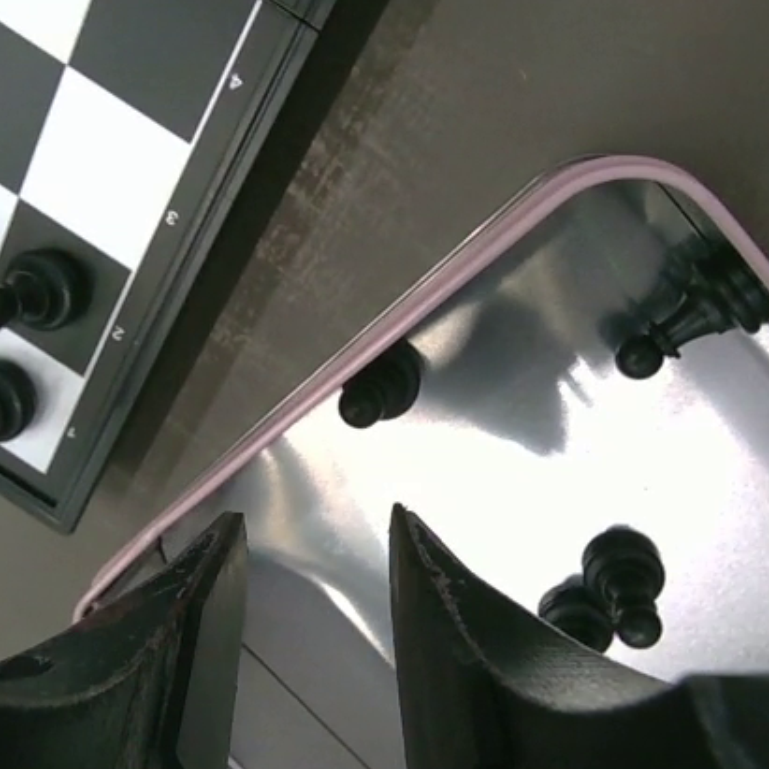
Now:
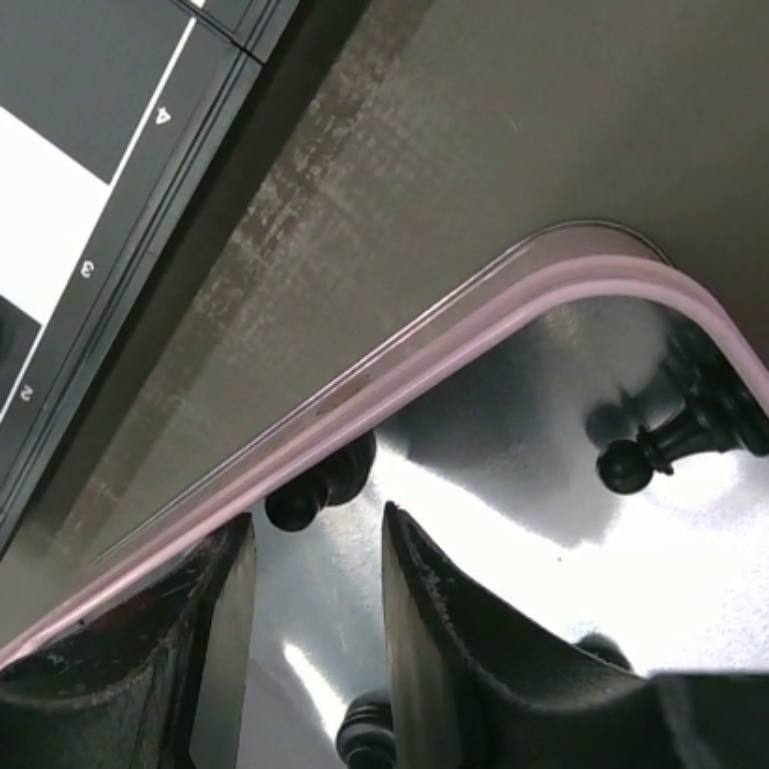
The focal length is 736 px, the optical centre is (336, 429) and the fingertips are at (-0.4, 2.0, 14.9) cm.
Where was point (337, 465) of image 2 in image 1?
[391, 376]
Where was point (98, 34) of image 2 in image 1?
[180, 18]
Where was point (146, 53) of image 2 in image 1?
[221, 30]
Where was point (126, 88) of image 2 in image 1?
[204, 60]
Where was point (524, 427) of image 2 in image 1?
[549, 335]
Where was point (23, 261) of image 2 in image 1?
[116, 215]
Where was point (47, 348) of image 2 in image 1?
[137, 292]
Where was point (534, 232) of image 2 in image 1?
[548, 167]
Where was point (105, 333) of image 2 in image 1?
[187, 275]
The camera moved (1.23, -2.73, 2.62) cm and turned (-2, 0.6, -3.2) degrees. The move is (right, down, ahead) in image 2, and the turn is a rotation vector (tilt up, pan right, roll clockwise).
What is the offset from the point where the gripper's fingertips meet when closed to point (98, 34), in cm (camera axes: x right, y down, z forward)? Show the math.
Match in image 1: (180, 18)
Lens distortion: small
Without the rotation = (180, 18) rotated by (2, -0.6, 3.2) degrees = (193, -26)
Parallax in x = 193 − 98 = 95 px
Pixels from centre = 193 − 336 = -143 px
Depth = (focal length × move right − pixels from centre × move ahead) ÷ parallax = (736 × 1.23 − (-143) × 2.62) ÷ 95 = (905.28 − (-374.66)) ÷ 95 = 1279.94 ÷ 95 = 13.5 cm
Right of the camera = (x − centre x) × depth ÷ focal length = (98 − 336) × 13.5 ÷ 736 = -4.4 cm
Down from the camera = (y − centre y) × depth ÷ focal length = (34 − 429) × 13.5 ÷ 736 = -7.2 cm
Offset = (right, down, depth) − fingertips = (-4.4, -7.2, 13.5) − (-0.4, 2.0, 14.9) = (-4.0, -9.2, -1.4) cm
If I closed now, would that point be between the fingertips? no
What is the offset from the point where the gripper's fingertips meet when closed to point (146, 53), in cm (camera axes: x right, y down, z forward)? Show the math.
Match in image 1: (221, 30)
Lens distortion: small
Without the rotation = (221, 30) rotated by (2, -0.6, 3.2) degrees = (234, -11)
Parallax in x = 234 − 146 = 88 px
Pixels from centre = 234 − 336 = -102 px
Depth = (focal length × move right − pixels from centre × move ahead) ÷ parallax = (736 × 1.23 − (-102) × 2.62) ÷ 88 = (905.28 − (-267.24)) ÷ 88 = 1172.52 ÷ 88 = 13.3 cm
Right of the camera = (x − centre x) × depth ÷ focal length = (146 − 336) × 13.3 ÷ 736 = -3.4 cm
Down from the camera = (y − centre y) × depth ÷ focal length = (53 − 429) × 13.3 ÷ 736 = -6.8 cm
Offset = (right, down, depth) − fingertips = (-3.4, -6.8, 13.3) − (-0.4, 2.0, 14.9) = (-3.0, -8.8, -1.6) cm
If I closed now, would that point be between the fingertips? no
